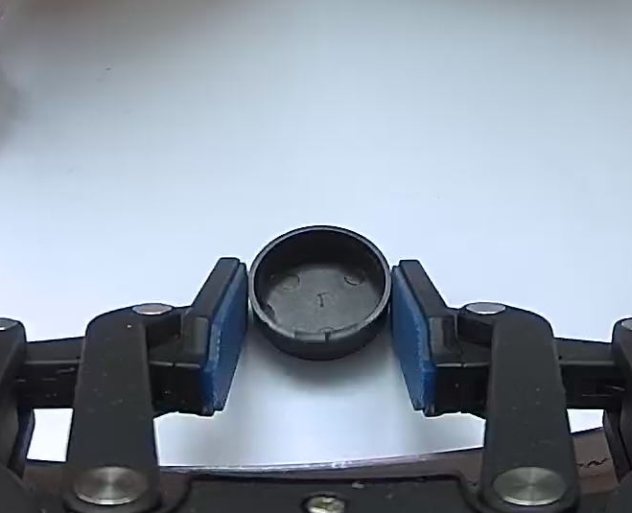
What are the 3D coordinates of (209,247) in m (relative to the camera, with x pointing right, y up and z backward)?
(-0.029, 0.002, -0.192)

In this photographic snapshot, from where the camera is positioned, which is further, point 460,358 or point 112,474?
point 460,358

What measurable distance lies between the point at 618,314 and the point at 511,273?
0.031 meters

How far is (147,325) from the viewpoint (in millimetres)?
107

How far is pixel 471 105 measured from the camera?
227mm

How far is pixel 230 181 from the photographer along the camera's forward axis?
207 millimetres

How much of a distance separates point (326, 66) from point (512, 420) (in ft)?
0.600

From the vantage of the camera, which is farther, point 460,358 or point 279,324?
point 279,324

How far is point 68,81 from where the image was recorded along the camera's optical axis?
23.2cm

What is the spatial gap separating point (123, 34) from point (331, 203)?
11.0 cm

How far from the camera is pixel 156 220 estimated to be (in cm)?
19.7

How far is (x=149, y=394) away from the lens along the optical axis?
82 millimetres

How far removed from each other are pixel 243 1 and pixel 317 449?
178 millimetres

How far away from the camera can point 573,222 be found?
0.197 m

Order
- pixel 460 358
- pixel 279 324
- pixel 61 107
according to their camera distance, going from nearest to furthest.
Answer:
pixel 460 358, pixel 279 324, pixel 61 107

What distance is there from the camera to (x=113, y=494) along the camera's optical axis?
2.53 inches

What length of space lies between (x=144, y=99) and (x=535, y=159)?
127 millimetres

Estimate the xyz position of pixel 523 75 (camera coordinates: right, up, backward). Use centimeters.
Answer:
(7.2, 6.1, -23.6)

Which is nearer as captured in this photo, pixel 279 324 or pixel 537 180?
pixel 279 324

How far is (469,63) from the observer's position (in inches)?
9.43

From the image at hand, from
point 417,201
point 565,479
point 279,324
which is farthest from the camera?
point 417,201

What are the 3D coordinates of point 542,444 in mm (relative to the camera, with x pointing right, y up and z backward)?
(24, -21, -72)

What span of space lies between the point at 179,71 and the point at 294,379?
122 mm
